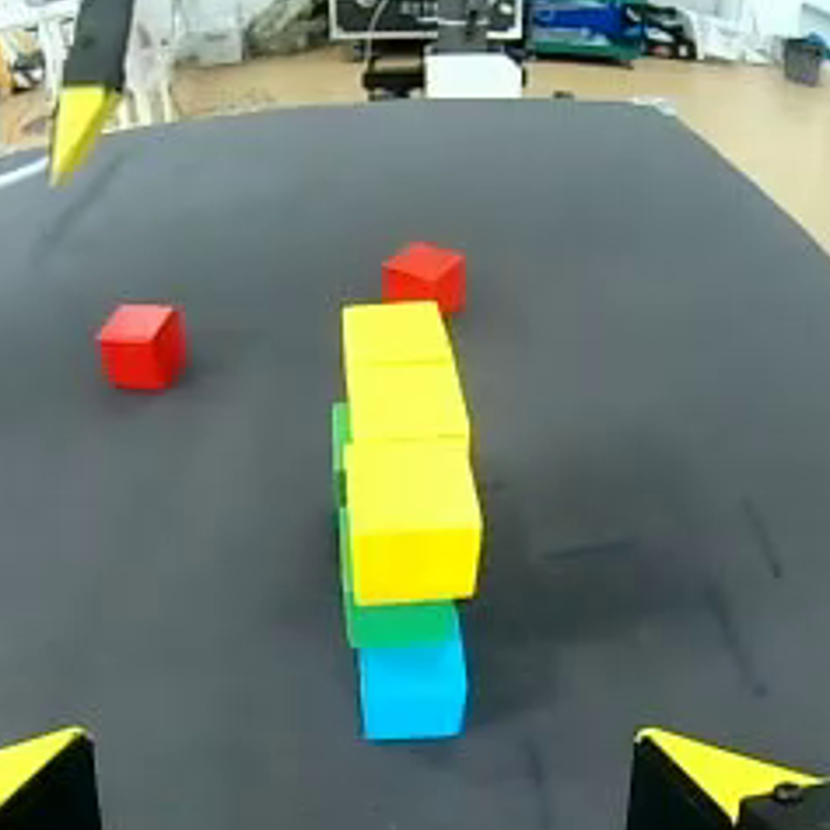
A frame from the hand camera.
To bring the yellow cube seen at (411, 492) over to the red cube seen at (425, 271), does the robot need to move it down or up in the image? up
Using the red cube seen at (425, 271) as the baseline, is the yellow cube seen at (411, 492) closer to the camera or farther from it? closer
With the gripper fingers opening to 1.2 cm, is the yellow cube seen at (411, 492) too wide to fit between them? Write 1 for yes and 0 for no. 1
